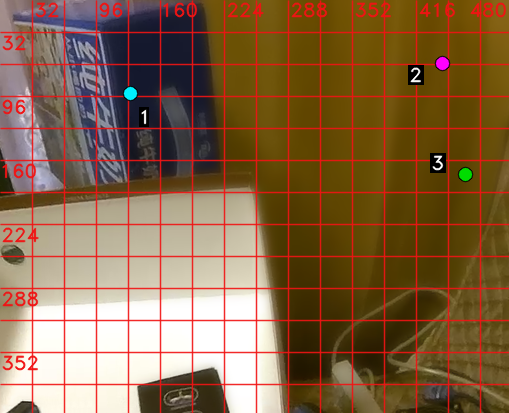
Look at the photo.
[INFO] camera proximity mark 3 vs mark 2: mark 2
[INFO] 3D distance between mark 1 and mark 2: 16.2 inches
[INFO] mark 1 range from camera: 13.8 inches
